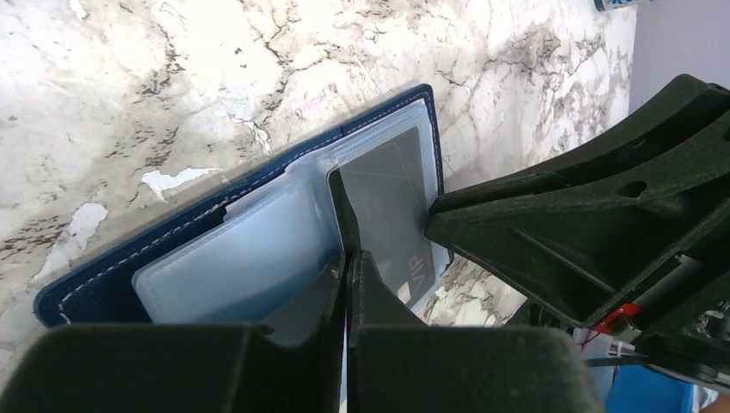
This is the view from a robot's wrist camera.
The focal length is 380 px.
1. 30 centimetres — is the spot at pixel (618, 99) closer than that to the camera?
[1] Yes [2] No
[2] No
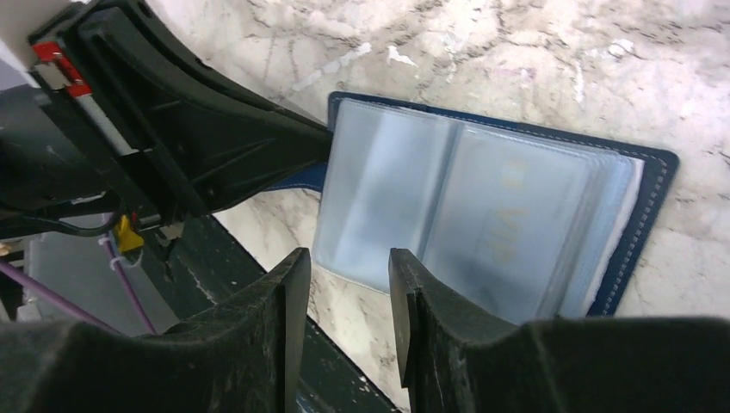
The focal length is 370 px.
2. 9 centimetres — is the spot at pixel (708, 157) closer than that to the camera?
[1] No [2] Yes
[1] No
